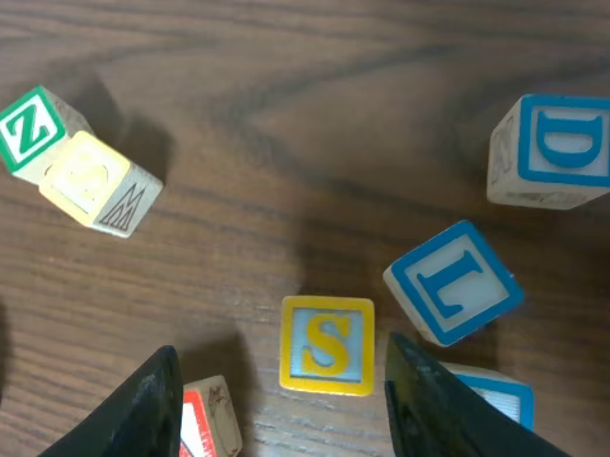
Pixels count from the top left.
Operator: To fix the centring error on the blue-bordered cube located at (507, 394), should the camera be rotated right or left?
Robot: right
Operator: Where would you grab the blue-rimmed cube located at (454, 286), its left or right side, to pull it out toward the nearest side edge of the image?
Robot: right
